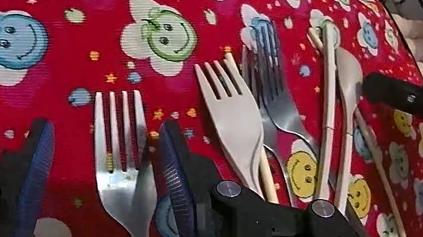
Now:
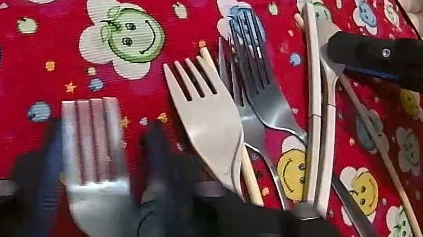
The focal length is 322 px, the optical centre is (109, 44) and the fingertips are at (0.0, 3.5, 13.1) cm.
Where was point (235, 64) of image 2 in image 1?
[255, 70]
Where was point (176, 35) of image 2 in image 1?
[206, 38]
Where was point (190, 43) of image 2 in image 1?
[218, 48]
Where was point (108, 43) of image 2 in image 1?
[148, 40]
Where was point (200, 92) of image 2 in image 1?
[228, 92]
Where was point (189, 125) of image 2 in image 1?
[218, 120]
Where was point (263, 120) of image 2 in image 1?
[276, 123]
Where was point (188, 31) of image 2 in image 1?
[216, 37]
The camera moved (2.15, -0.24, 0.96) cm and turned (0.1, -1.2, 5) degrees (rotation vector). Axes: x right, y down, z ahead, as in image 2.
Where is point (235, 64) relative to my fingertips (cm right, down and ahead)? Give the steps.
Same point in image 1: (255, 70)
Lens distortion: too large to triangulate
Estimated depth ≈ 15.4 cm
Right of the camera ≈ 6.4 cm
Down from the camera ≈ 1.0 cm
Offset = (right, down, depth) - fingertips = (6.4, 1.0, 15.4) - (0.0, 3.5, 13.1) = (6.4, -2.5, 2.3) cm
Between the fingers? no
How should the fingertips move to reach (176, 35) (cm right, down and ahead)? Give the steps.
Same point in image 1: (206, 38)
Lens distortion: small
Without the rotation = (206, 38) rotated by (-0.1, 1.2, -5) degrees = (213, 30)
Parallax in x = 213 - 176 = 37 px
Pixels from centre = 213 - 109 = 104 px
Depth = (focal length * move right - pixels from centre * move ahead) / parallax = (322 * 2.15 - 104 * 0.96) / 37 = (692.3 - 99.84) / 37 = 592.46 / 37 = 16.0 cm
Right of the camera = (x - centre x) * depth / focal length = (176 - 109) * 16.0 / 322 = 3.3 cm
Down from the camera = (y - centre y) * depth / focal length = (35 - 44) * 16.0 / 322 = -0.4 cm
Offset = (right, down, depth) - fingertips = (3.3, -0.4, 16.0) - (0.0, 3.5, 13.1) = (3.3, -3.9, 2.9) cm
Between the fingers? no
